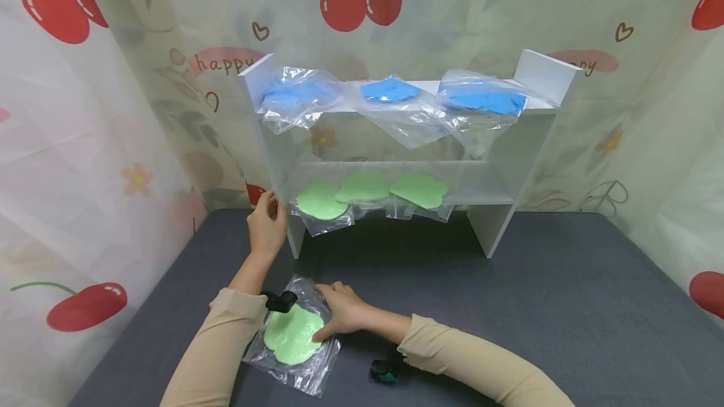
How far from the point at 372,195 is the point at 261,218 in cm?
18.5

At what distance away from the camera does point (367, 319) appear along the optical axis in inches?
15.47

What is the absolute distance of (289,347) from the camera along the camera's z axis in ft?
1.464

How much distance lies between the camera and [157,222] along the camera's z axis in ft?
1.777

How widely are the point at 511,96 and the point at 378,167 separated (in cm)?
25.9

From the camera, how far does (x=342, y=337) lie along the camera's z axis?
1.500 ft

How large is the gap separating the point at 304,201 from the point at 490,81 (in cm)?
34.3

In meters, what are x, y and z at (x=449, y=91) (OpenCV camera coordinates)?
(0.117, -0.165, 0.373)

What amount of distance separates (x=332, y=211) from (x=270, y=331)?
24.4cm

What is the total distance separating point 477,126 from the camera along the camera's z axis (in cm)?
33.9

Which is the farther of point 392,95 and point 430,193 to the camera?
point 430,193

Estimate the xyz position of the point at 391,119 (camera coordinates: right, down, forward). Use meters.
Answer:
(0.036, -0.112, 0.335)

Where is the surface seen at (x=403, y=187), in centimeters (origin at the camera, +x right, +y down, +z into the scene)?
(7.5, -3.1, 49.5)

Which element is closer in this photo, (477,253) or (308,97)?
(308,97)

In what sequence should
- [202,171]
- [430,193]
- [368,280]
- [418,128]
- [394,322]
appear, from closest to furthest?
1. [418,128]
2. [394,322]
3. [430,193]
4. [368,280]
5. [202,171]

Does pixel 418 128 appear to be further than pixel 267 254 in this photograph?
No

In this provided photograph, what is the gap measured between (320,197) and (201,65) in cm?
34.5

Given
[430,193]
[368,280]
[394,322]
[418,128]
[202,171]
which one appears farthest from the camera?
[202,171]

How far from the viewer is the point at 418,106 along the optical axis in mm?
372

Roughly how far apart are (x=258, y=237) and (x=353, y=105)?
256 millimetres

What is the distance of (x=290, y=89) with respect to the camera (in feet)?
1.260

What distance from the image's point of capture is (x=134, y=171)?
493 mm

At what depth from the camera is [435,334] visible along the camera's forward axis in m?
0.368
